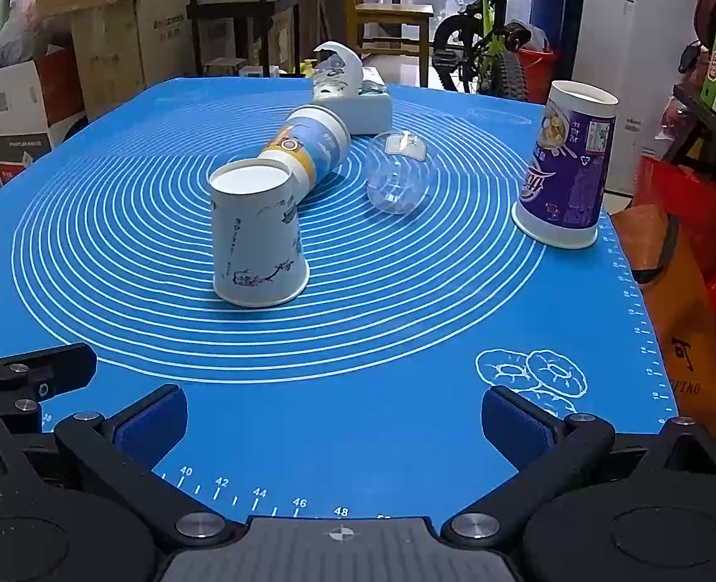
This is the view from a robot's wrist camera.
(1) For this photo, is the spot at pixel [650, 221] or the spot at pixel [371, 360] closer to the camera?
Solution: the spot at pixel [371, 360]
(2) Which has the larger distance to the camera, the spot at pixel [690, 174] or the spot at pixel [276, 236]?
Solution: the spot at pixel [690, 174]
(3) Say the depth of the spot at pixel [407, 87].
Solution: 0.69m
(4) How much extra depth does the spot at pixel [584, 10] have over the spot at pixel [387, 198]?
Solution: 1.12m
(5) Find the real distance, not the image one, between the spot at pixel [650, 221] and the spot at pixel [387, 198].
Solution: 0.59m
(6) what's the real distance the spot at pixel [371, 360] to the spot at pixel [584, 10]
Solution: 1.93m
